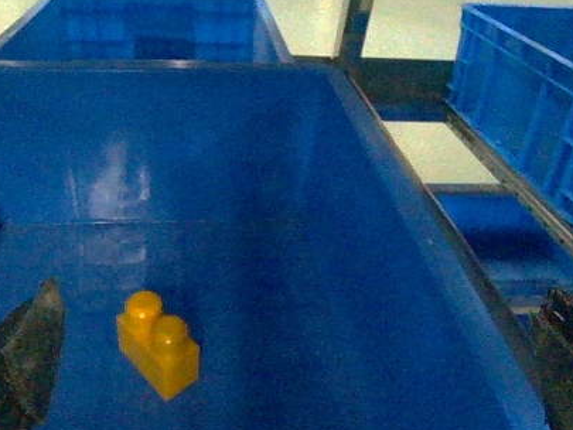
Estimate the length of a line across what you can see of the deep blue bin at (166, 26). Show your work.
Real size ~ 33.0 cm
Opposite edges: (15, 25), (276, 28)
Apparent size = sqrt((276 - 15)**2 + (28 - 25)**2) = 261 px
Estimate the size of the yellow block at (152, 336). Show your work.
Real size ~ 7.7 cm
Opposite edges: (125, 306), (193, 382)
Apparent size = sqrt((193 - 125)**2 + (382 - 306)**2) = 102 px
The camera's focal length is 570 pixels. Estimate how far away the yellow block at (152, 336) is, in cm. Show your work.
Distance from the camera = focal length * real size / apparent size = 570 * 7.7 / 102 = 43.0 cm
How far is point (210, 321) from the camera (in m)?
0.484
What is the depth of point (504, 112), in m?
0.812
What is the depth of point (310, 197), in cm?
55.8
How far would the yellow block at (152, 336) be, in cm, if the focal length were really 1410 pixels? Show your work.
Distance from the camera = focal length * real size / apparent size = 1410 * 7.7 / 102 = 106.4 cm
